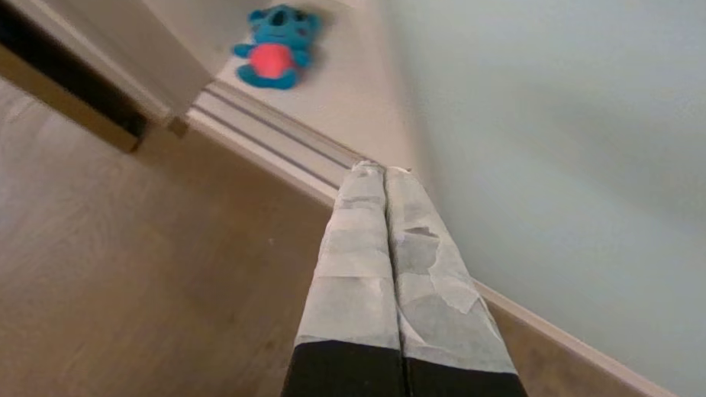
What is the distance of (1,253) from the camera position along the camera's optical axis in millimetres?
1089

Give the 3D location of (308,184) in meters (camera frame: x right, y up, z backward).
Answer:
(-0.081, 0.026, -0.902)

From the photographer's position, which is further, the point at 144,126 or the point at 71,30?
the point at 144,126

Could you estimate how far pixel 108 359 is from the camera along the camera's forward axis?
94.7cm

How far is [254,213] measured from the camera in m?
0.98

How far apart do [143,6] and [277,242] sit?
479 millimetres

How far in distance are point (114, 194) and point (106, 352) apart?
0.34m

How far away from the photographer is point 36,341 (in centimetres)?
99.6

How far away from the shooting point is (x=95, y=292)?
1.00 meters

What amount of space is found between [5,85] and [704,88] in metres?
1.50

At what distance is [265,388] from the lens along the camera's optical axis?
86.7cm

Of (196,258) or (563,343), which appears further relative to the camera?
(196,258)

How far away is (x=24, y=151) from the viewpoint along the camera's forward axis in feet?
3.85

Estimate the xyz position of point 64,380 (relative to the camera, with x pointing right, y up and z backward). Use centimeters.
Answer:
(-57.7, -36.4, -95.3)

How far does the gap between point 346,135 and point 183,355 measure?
1.696 feet

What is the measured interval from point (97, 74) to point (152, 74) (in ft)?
0.65

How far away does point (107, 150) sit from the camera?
111.7 centimetres

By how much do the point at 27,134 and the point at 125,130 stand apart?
329 millimetres

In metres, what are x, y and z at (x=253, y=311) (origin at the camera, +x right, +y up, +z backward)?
(-0.187, -0.213, -0.918)

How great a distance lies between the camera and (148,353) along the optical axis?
93.4cm
